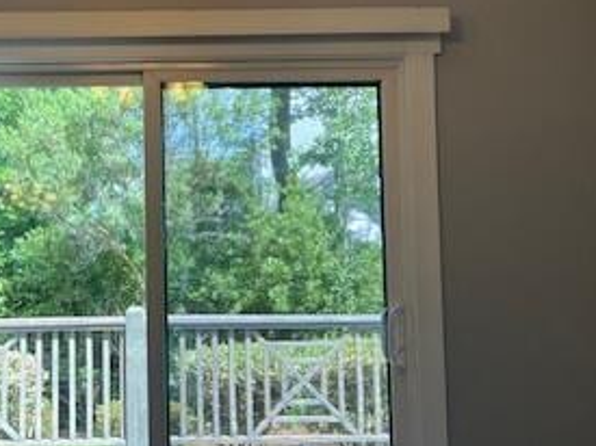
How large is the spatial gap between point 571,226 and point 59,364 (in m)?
1.82

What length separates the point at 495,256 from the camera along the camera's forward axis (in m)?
3.27

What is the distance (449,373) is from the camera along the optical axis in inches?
127

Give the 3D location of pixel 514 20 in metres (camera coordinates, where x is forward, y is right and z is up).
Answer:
(3.29, 0.74, 0.71)

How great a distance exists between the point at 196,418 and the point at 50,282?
2.24 feet

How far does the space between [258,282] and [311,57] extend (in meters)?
0.80

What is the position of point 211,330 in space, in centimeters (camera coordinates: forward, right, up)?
(317, -30, -37)

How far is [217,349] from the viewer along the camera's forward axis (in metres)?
3.18

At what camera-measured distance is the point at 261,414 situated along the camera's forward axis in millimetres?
3202

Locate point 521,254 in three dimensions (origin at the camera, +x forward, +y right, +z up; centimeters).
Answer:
(329, 75, -10)

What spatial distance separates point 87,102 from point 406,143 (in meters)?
1.11

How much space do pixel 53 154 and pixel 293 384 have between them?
3.78 ft

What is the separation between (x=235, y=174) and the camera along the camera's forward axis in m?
3.19

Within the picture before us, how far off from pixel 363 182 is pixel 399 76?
0.39 m

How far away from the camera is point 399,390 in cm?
325

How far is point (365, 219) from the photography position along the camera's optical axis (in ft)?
10.7

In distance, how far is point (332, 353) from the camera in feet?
10.7

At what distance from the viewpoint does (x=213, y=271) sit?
10.4 ft
